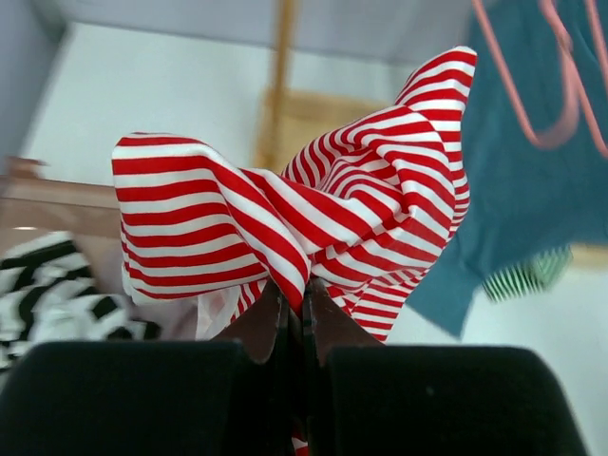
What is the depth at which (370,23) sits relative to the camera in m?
0.640

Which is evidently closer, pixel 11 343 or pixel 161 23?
pixel 11 343

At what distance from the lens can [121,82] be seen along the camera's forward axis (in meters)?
0.610

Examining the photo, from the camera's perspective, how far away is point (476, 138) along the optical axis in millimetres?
456

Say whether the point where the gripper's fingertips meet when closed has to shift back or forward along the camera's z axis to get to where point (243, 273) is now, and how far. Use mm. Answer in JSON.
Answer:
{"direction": "back", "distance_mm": 20}

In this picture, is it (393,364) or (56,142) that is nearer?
(393,364)

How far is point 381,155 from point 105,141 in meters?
0.552

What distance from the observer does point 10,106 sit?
0.562 metres

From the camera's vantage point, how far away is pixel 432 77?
0.472ft

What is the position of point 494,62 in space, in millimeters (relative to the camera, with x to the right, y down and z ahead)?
(217, -194, 421)

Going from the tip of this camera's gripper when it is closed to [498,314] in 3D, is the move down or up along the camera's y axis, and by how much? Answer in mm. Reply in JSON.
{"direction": "down", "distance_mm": 103}

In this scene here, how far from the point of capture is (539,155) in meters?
0.396

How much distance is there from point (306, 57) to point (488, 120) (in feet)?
1.261

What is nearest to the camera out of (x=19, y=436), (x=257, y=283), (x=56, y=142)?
(x=19, y=436)

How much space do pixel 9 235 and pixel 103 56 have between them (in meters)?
0.346

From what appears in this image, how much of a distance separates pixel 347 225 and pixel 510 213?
1.341 feet

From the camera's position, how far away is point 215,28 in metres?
0.655

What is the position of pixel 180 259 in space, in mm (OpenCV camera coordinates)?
(-43, 10, 128)

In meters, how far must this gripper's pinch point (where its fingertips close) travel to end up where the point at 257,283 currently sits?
0.026

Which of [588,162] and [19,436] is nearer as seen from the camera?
[19,436]

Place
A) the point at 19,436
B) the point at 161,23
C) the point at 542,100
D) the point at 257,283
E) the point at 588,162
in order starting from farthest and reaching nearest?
the point at 161,23
the point at 542,100
the point at 588,162
the point at 257,283
the point at 19,436

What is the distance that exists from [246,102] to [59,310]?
0.425m

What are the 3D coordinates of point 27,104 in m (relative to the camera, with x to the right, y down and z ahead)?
(-0.448, -0.205, 0.589)

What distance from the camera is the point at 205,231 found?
123 mm

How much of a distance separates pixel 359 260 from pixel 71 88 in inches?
25.89

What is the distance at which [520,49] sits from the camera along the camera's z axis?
0.394 metres

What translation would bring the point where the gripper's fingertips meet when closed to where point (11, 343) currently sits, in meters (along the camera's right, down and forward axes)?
(-0.285, 0.090, 0.209)
